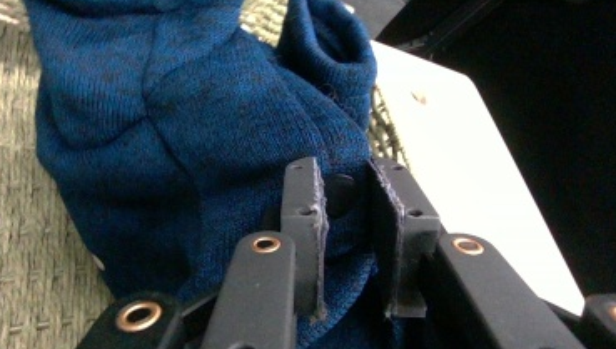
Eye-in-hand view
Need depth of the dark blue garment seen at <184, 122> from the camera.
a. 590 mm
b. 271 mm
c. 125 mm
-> c.
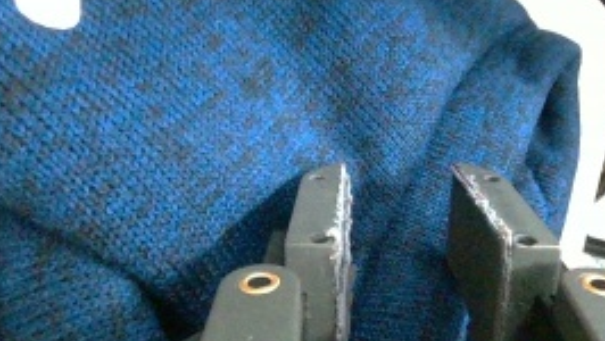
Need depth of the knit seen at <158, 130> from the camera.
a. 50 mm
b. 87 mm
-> b.
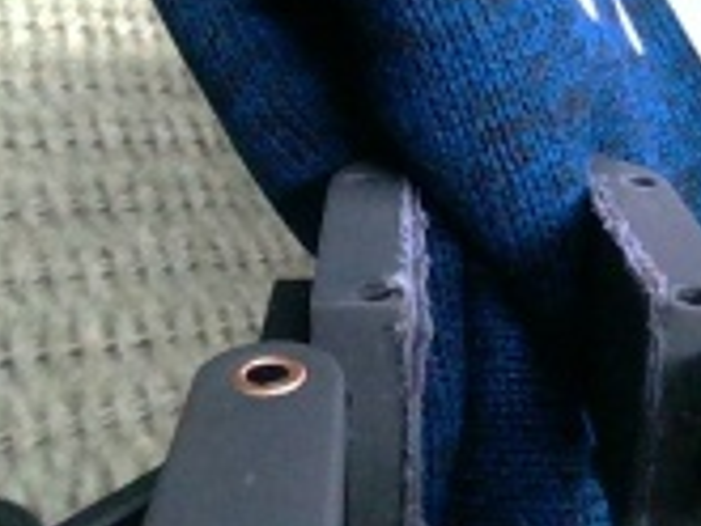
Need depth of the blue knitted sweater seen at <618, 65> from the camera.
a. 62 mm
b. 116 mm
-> b.
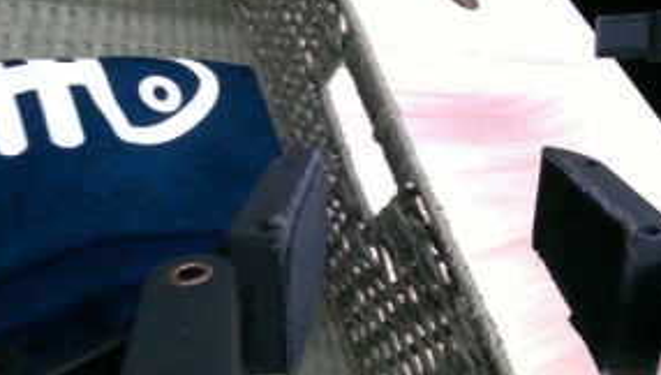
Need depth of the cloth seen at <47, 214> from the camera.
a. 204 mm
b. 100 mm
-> a.
